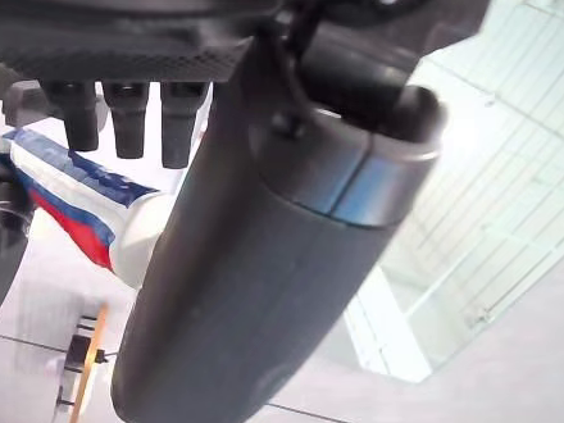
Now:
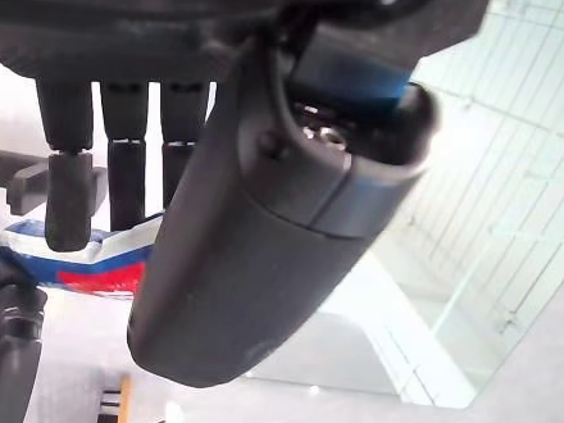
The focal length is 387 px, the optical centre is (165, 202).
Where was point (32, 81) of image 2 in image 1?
moved
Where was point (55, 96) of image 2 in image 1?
on the gripper
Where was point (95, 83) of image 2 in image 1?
on the gripper
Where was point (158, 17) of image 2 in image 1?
on the gripper
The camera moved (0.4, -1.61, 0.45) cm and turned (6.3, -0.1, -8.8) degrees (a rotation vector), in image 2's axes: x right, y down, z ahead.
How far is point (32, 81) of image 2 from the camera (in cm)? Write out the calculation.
Match in image 1: it moved, so can't triangulate
Depth ≈ 5.1 cm
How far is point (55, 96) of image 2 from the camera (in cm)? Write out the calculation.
Match in image 1: it moves with the camera, so can't triangulate
Depth ≈ 5.0 cm
